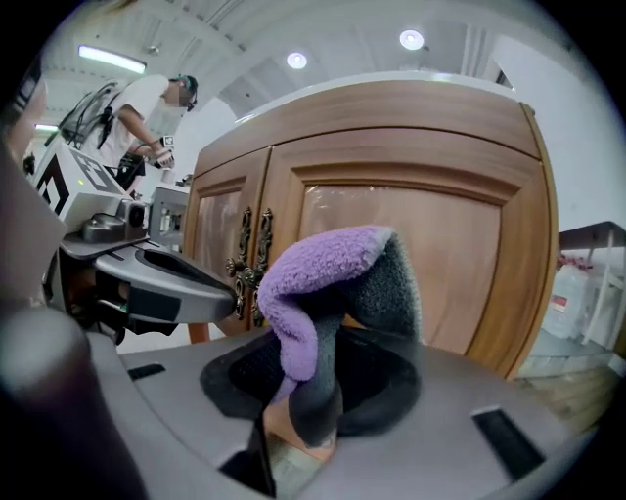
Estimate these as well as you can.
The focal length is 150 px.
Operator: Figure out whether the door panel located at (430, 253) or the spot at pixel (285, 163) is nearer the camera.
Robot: the door panel located at (430, 253)
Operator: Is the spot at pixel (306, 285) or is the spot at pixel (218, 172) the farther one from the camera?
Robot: the spot at pixel (218, 172)
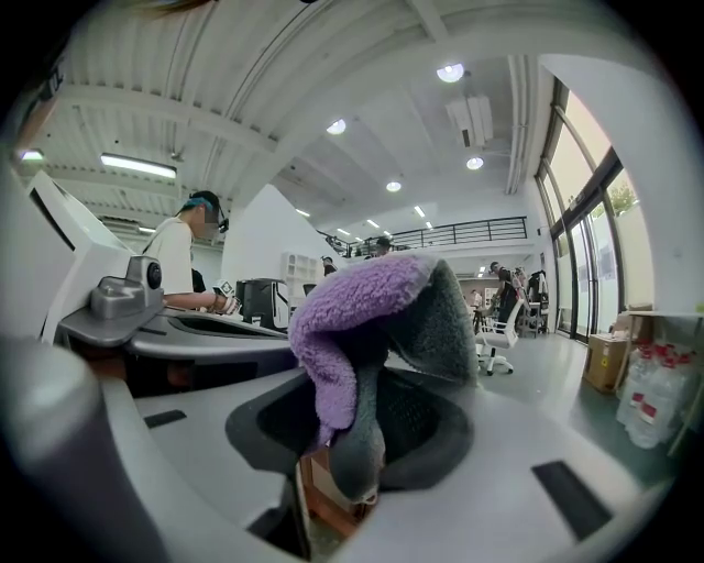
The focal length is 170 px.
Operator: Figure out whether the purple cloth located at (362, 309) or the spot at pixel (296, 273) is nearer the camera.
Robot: the purple cloth located at (362, 309)
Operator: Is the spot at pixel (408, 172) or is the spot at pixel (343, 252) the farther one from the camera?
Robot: the spot at pixel (343, 252)
